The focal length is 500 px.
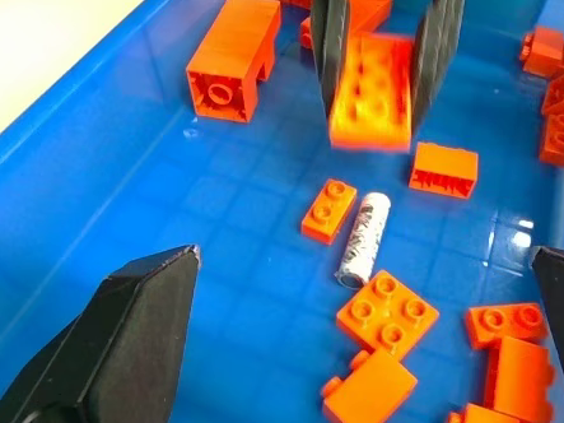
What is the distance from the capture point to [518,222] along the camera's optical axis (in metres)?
0.225

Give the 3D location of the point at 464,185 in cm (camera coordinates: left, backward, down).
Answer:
(-8.5, -23.1, -1.2)

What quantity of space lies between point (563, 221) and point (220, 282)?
6.12 inches

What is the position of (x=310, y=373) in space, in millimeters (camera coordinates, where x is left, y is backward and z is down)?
(-10, -184, 60)

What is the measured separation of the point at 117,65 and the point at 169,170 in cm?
5.2

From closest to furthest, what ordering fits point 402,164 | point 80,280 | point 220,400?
point 220,400
point 80,280
point 402,164

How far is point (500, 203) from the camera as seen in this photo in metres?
0.232

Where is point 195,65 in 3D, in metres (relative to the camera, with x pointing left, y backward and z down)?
(0.042, -0.252, -0.071)

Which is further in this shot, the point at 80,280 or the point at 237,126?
the point at 237,126

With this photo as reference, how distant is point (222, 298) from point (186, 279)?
0.114 meters

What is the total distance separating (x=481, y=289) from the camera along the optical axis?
20.3 centimetres

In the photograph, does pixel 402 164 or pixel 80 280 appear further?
pixel 402 164

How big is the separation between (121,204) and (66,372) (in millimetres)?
180

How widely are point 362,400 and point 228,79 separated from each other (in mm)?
160

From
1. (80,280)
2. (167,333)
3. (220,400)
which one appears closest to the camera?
(167,333)

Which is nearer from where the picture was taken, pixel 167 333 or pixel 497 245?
pixel 167 333

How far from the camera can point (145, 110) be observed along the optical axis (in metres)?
0.246

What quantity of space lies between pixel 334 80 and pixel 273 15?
10.2cm

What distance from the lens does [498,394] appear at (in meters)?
0.164

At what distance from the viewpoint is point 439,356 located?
7.29 inches

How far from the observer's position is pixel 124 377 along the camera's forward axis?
68 mm

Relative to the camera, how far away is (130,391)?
0.227ft

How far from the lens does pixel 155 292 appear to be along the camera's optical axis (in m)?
0.081
